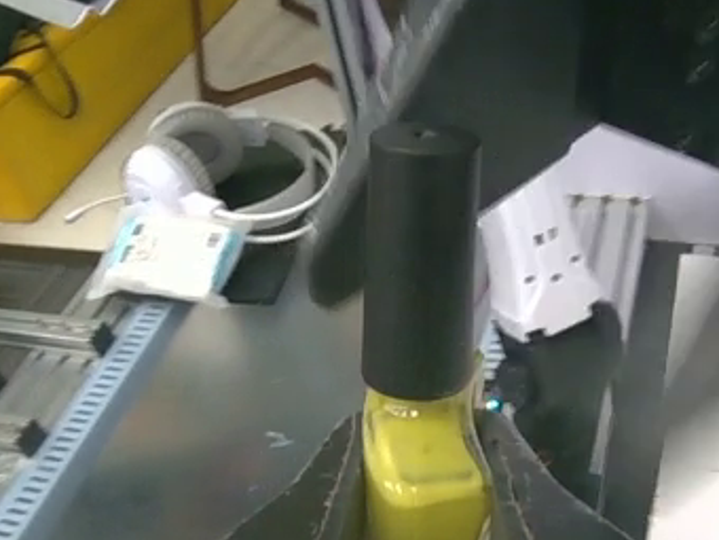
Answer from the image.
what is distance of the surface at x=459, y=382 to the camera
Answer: About 11.3cm.
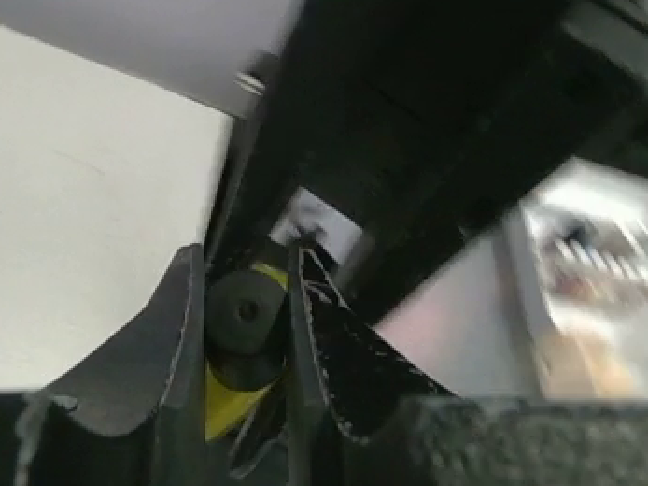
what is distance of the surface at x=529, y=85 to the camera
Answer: About 14.4cm.
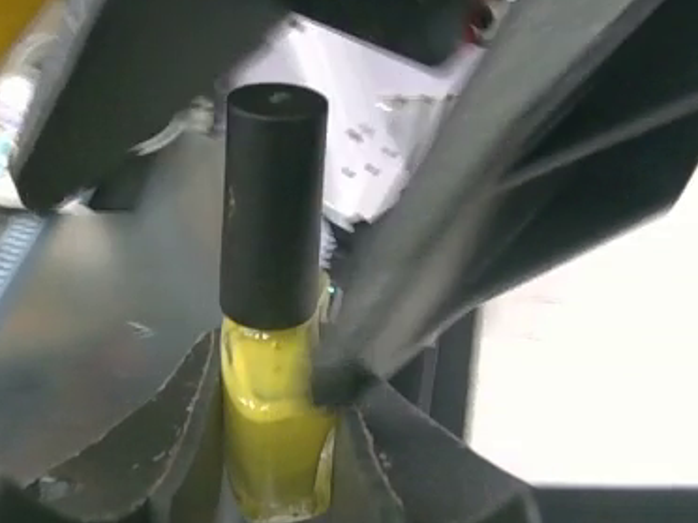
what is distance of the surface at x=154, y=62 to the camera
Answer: About 11.8cm.
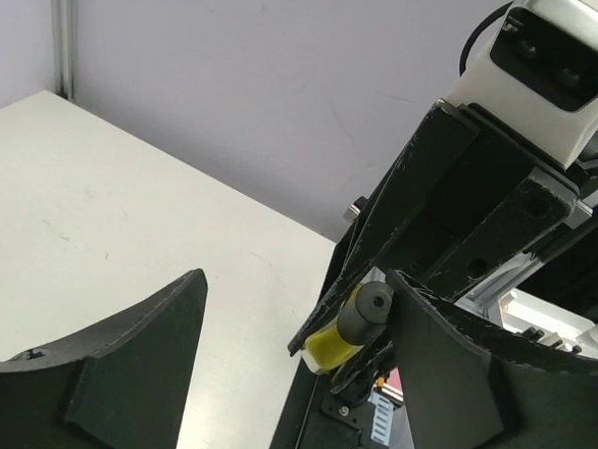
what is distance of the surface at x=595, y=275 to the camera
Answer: About 172.6cm.
